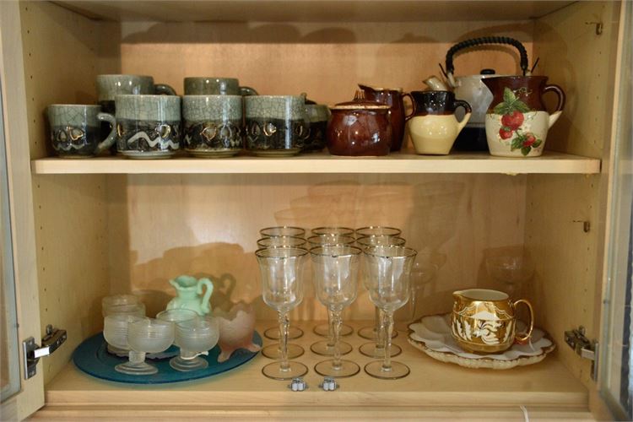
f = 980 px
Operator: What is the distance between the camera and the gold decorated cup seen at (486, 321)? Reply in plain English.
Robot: Estimated at 1.72 m.
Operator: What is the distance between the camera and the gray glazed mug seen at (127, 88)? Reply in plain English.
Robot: Estimated at 1.71 m.
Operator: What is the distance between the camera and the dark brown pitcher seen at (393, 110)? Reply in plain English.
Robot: Estimated at 1.77 m.
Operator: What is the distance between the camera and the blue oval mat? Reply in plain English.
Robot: Estimated at 1.74 m.
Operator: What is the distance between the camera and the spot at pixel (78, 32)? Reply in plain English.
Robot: Estimated at 1.80 m.
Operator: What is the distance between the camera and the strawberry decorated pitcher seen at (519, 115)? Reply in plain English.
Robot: Estimated at 1.64 m.
